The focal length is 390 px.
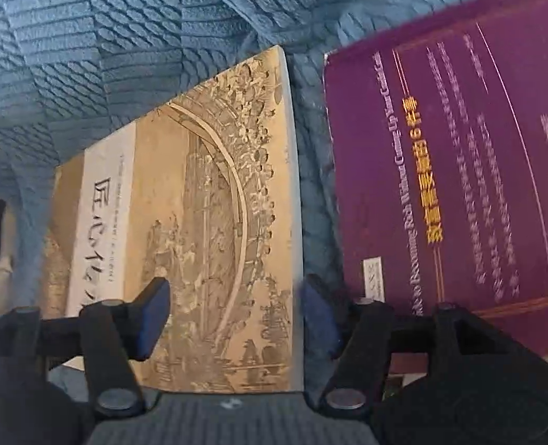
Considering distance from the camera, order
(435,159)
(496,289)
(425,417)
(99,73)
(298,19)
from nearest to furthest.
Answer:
(425,417) → (496,289) → (435,159) → (298,19) → (99,73)

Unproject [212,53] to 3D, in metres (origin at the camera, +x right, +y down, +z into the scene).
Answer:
(-0.037, -0.104, 0.220)

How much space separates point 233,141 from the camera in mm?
205

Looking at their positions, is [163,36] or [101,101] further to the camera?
[101,101]

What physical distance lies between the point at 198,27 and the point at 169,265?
14.1cm

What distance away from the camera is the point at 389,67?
15.8cm

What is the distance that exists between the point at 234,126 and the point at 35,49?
14.9 centimetres

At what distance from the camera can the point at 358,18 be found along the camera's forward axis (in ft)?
0.57

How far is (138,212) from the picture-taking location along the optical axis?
0.801 feet

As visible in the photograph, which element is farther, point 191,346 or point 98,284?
point 98,284

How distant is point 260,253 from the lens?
18.1 cm

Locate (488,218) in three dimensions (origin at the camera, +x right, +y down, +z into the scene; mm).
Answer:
(78, 0, 125)

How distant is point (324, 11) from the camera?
177 mm

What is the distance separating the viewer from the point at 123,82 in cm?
24.2

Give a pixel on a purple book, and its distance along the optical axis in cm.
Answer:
(478, 164), 13.0 cm

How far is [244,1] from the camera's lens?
0.554 feet

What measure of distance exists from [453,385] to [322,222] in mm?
117

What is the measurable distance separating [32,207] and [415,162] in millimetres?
367
